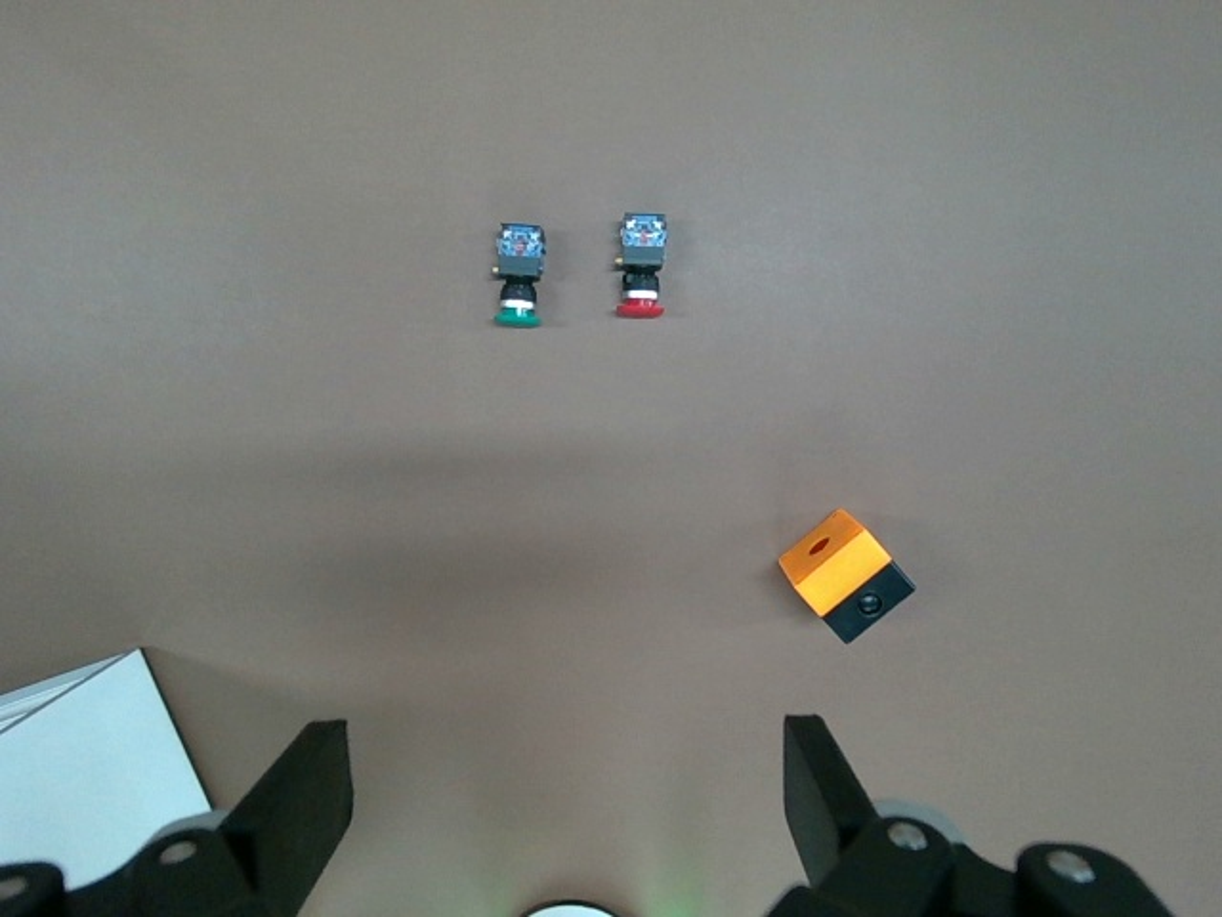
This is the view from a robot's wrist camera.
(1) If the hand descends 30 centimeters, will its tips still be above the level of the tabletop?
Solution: yep
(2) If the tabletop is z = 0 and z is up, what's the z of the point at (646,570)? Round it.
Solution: around 0 centimeters
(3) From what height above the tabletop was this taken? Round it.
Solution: around 63 centimeters
